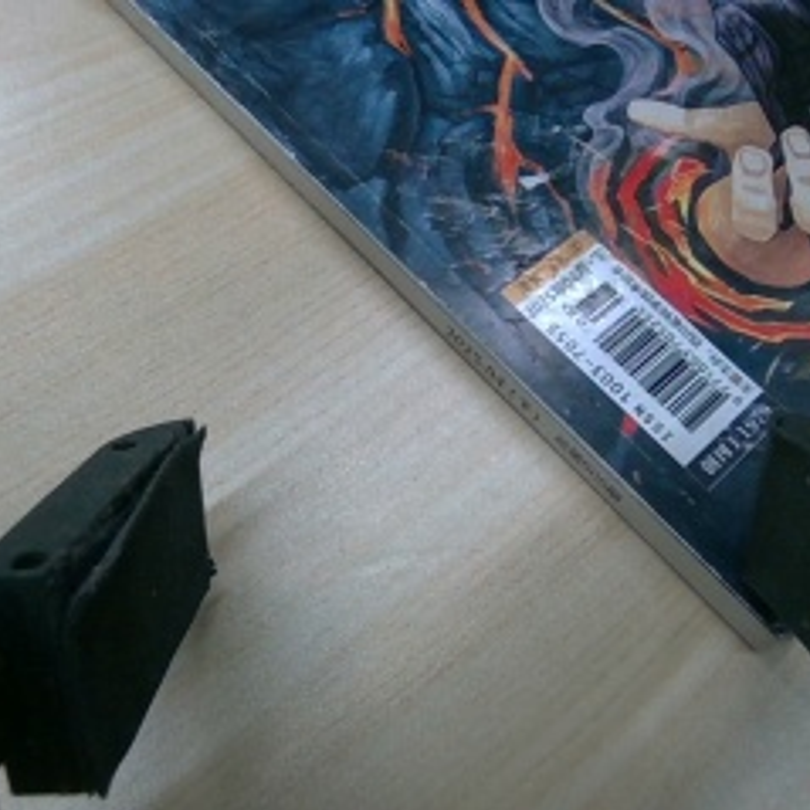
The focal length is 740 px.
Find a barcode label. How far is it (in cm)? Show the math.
Pixel: (642, 347)
Endpoints: (544, 259), (723, 430)
Size in the image = √((723 - 544)² + (430 - 259)²) = 248 px
Physical size ≈ 3.9 cm
Depth = focal length · physical size / size in the image = 740 · 3.9 / 248 = 11.6 cm
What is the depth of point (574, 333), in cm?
11.5
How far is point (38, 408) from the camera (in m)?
0.12
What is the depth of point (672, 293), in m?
0.12
